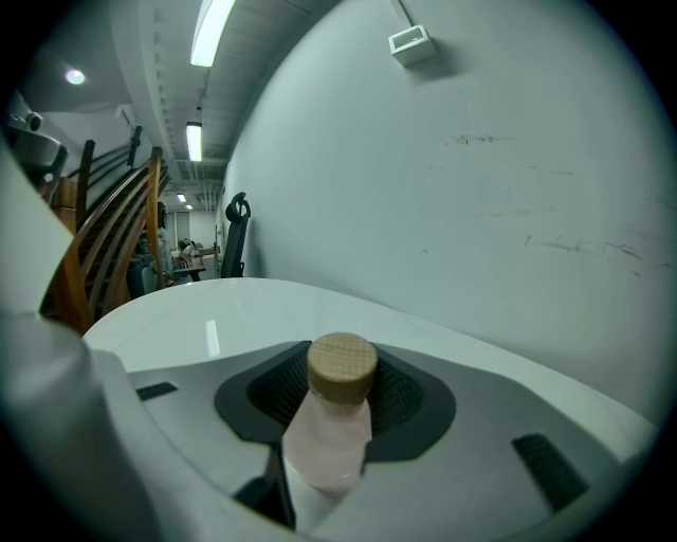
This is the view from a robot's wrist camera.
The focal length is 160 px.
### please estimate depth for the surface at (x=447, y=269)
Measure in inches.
about 9.2 in

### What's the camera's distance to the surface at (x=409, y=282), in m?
about 0.288 m

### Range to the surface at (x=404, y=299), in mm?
about 300 mm

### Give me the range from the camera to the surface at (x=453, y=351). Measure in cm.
about 17.3 cm

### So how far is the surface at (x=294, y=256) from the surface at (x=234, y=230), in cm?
about 67.5 cm

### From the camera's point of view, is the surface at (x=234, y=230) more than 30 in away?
yes

